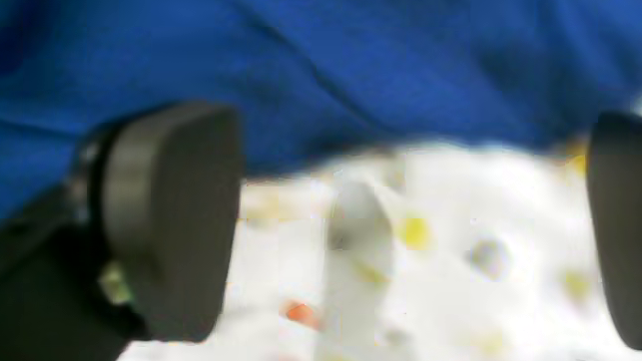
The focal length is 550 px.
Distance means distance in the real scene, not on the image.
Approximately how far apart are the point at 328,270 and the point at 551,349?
0.076m

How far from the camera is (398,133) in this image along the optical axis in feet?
0.574

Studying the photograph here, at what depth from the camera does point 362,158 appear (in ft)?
0.588

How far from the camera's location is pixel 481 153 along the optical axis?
168mm

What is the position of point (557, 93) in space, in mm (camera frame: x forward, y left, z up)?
(159, -72, 27)

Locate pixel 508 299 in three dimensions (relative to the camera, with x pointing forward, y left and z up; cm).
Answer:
(16.5, -5.9, -3.8)

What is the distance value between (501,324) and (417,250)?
35 mm

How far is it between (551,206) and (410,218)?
1.76 inches

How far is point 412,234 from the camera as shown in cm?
17.5

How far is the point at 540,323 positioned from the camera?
0.531 ft

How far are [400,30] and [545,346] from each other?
109 millimetres

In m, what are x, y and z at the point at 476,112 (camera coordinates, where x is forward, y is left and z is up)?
(0.167, -0.049, 0.022)

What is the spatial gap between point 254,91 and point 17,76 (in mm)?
86

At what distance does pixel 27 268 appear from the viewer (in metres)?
0.068

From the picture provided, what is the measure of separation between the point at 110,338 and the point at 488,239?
11.9cm

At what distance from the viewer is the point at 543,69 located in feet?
0.525

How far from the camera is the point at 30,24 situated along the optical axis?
0.677ft

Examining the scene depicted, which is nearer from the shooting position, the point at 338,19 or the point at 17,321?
the point at 17,321

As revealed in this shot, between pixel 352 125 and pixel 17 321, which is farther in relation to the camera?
pixel 352 125

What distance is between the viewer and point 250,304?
193mm
